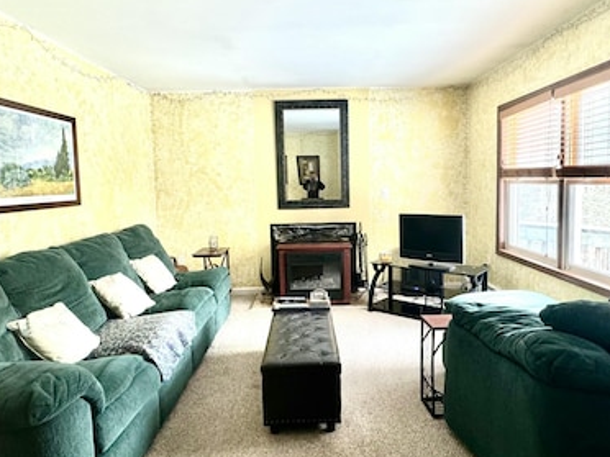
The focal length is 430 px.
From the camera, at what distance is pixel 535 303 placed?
2.15 m

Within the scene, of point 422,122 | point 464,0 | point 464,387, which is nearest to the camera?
point 464,387

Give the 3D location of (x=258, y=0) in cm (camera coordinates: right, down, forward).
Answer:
(-28, -138, 259)

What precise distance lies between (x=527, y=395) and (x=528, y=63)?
3.17 meters

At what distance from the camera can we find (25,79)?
3045mm

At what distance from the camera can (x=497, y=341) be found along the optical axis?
5.77 feet

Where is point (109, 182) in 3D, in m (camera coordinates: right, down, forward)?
(-1.86, -0.44, 4.20)

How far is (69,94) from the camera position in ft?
11.8

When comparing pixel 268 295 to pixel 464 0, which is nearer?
pixel 464 0

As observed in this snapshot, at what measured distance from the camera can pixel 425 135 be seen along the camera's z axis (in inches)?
204

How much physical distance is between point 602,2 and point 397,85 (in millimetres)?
2514

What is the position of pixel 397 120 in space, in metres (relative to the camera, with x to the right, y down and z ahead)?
(1.14, -1.32, 5.18)

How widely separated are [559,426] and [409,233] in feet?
11.1

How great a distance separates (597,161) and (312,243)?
293 cm

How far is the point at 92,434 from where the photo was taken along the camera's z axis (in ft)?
5.75

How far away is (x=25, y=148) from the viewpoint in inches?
119

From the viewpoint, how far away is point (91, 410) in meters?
1.75

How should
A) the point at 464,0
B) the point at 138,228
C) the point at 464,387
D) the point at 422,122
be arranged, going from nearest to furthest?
the point at 464,387
the point at 464,0
the point at 138,228
the point at 422,122

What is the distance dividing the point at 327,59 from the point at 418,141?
184cm

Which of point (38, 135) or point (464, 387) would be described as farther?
point (38, 135)

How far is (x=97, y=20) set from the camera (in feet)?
9.52

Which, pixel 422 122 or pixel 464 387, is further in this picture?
pixel 422 122

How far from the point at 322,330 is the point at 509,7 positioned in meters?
2.44
